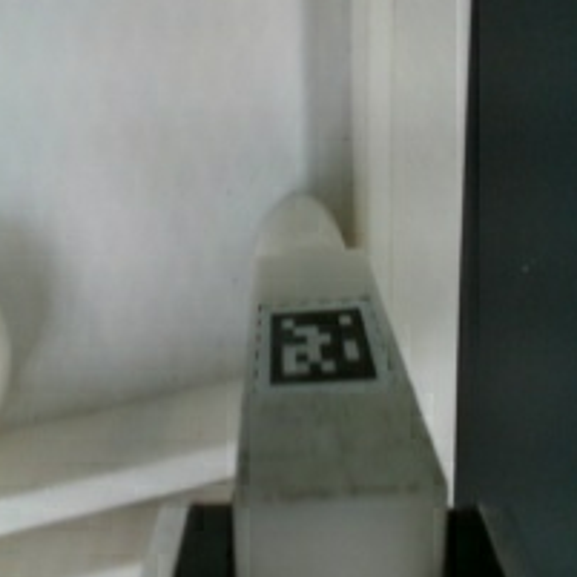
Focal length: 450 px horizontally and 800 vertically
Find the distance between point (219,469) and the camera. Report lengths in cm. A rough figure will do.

15

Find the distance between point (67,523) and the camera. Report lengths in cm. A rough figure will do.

15

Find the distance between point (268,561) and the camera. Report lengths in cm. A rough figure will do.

7

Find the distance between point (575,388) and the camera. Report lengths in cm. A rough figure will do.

18

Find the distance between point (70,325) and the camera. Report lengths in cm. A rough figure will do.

16

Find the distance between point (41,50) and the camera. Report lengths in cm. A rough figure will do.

14

